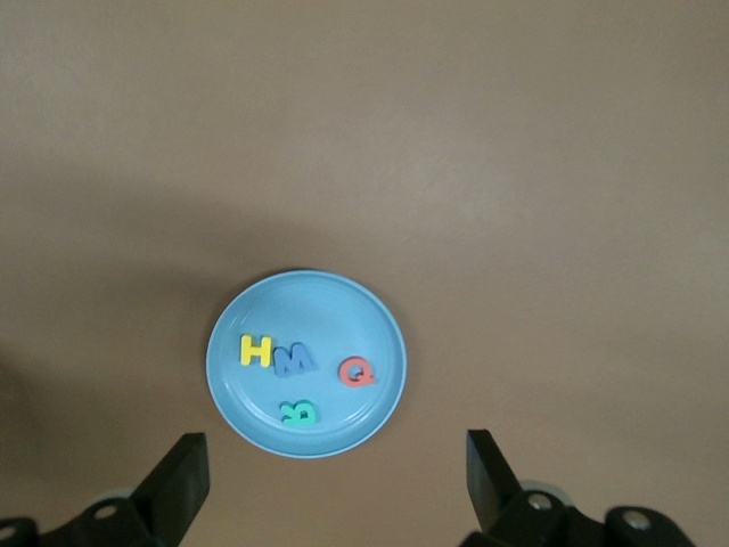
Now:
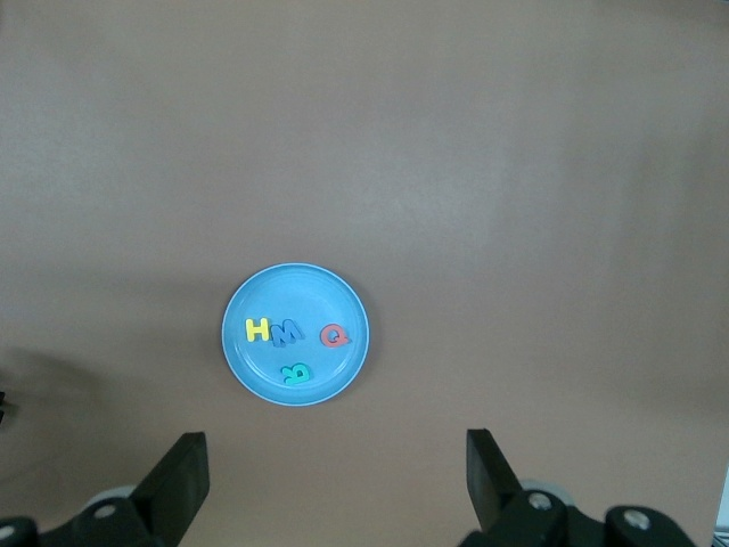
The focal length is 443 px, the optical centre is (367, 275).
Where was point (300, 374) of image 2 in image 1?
[304, 415]
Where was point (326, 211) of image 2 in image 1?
[371, 205]
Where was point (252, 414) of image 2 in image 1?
[234, 454]
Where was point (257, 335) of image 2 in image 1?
[255, 358]
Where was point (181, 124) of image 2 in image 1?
[186, 52]
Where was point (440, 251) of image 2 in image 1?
[513, 280]
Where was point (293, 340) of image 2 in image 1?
[301, 370]
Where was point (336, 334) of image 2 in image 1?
[360, 370]
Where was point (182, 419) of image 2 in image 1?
[142, 449]
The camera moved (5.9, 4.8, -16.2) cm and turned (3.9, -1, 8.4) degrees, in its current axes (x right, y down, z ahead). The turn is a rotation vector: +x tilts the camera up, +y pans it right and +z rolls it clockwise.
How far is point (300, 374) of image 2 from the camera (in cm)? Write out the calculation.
Match in image 1: (304, 415)
Lens distortion: small
With the camera's turn undone = (304, 415) rotated by (-3.9, 1, -8.4) degrees = (334, 456)
Disparity in y = 456 - 374 = 82 px
Pixels from centre = 456 - 275 = 181 px
Depth = (focal length * move down - pixels from centre * move ahead) / disparity = (443 * 4.8 - 181 * (-16.2)) / 82 = (2126.4 - (-2932.2)) / 82 = 5058.6 / 82 = 61.7 cm
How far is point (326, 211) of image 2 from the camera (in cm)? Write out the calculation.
Match in image 1: (371, 205)
Lens distortion: small
With the camera's turn undone = (371, 205) rotated by (-3.9, 1, -8.4) degrees = (371, 235)
Disparity in x = 371 - 326 = 45 px
Pixels from centre = 371 - 367 = 4 px
Depth = (focal length * move right - pixels from centre * move ahead) / disparity = (443 * 5.9 - 4 * (-16.2)) / 45 = (2613.7 - (-64.8)) / 45 = 2678.5 / 45 = 59.5 cm
